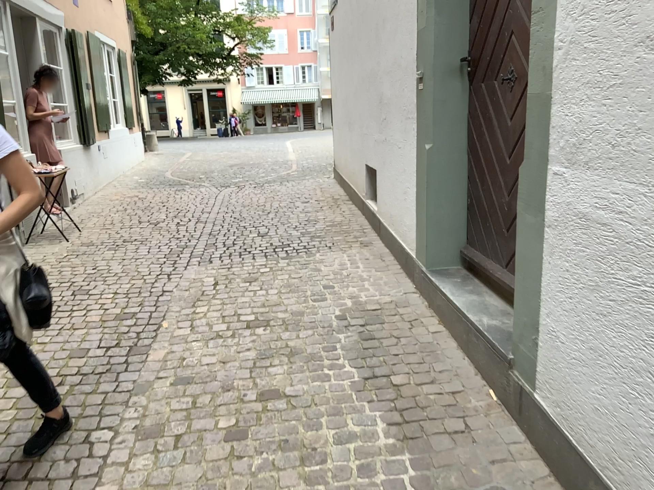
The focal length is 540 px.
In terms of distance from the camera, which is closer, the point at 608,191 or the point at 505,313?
the point at 608,191

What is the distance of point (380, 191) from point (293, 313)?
1833 millimetres

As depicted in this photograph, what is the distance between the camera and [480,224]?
3.25 m

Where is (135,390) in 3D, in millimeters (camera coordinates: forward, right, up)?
(2662, -910, -711)

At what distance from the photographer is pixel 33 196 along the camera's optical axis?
1.85 metres

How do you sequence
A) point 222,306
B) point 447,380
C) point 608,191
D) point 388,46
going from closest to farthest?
1. point 608,191
2. point 447,380
3. point 222,306
4. point 388,46

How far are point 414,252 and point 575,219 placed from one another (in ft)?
6.40

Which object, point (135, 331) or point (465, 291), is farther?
point (135, 331)

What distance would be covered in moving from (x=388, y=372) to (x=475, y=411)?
486 millimetres

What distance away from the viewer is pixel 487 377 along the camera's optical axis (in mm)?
2490

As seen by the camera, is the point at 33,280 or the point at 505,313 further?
the point at 505,313

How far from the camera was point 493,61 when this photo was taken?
2.87m

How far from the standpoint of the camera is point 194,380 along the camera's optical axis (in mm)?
2713

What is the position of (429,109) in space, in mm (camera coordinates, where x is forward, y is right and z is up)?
(3320, 657, 827)

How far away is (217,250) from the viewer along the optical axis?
488cm

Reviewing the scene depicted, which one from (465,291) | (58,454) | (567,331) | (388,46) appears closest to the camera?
(567,331)

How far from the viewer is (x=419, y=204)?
3475 mm

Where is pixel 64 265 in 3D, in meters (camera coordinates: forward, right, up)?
(4.65, -2.20, -0.17)

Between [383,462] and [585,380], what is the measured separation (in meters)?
0.79

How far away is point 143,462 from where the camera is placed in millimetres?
2145

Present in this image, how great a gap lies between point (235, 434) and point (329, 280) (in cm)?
181

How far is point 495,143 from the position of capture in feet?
9.61

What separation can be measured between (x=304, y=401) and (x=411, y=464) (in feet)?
2.04
